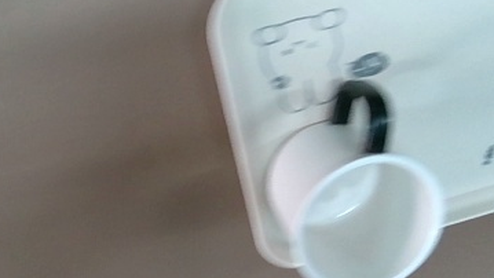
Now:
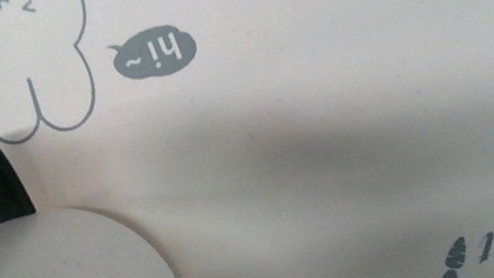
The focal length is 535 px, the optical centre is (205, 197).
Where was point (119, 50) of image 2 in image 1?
[354, 64]
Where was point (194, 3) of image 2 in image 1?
[390, 41]
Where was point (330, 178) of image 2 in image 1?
[440, 120]
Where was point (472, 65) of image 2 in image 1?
out of view
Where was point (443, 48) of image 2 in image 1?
out of view
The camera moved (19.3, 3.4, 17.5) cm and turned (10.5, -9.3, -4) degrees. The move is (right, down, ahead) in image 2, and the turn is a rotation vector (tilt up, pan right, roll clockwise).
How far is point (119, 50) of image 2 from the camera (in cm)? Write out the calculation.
Same point in image 1: (354, 64)
Lens distortion: small
Without the rotation = (354, 64) rotated by (-10.5, 9.3, 4) degrees = (453, 174)
Disparity in x = 453 − 119 = 334 px
Pixels from centre = 453 − 205 = 248 px
Depth = (focal length × move right − pixels from centre × move ahead) ÷ disparity = (535 × 19.3 − 248 × 17.5) ÷ 334 = (10325.5 − 4340) ÷ 334 = 5985.5 ÷ 334 = 17.9 cm
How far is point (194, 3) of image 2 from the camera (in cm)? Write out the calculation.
Same point in image 1: (390, 41)
Lens distortion: small
Without the rotation = (390, 41) rotated by (-10.5, 9.3, 4) degrees = (493, 152)
Disparity in x = 493 − 194 = 299 px
Pixels from centre = 493 − 205 = 288 px
Depth = (focal length × move right − pixels from centre × move ahead) ÷ disparity = (535 × 19.3 − 288 × 17.5) ÷ 299 = (10325.5 − 5040) ÷ 299 = 5285.5 ÷ 299 = 17.7 cm
